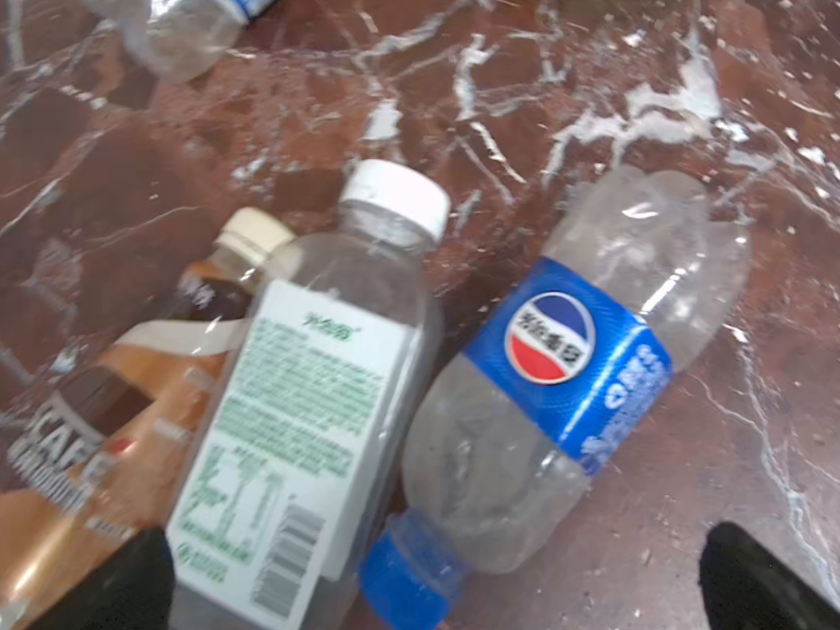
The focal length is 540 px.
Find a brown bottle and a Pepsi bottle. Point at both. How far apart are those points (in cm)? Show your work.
Brown bottle: pixel (87, 482), depth ≈ 16.6 cm
Pepsi bottle: pixel (625, 299), depth ≈ 15.7 cm
Gap in the image plane ≈ 17.1 cm
Depth gap = 16.6 - 15.7 = 0.9 cm
Distance = √(gap in the image plane² + depth gap²) = √(17.1² + 0.9²) = 17.1 cm
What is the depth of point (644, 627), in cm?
18.5
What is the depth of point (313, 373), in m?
0.181
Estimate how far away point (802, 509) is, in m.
0.188
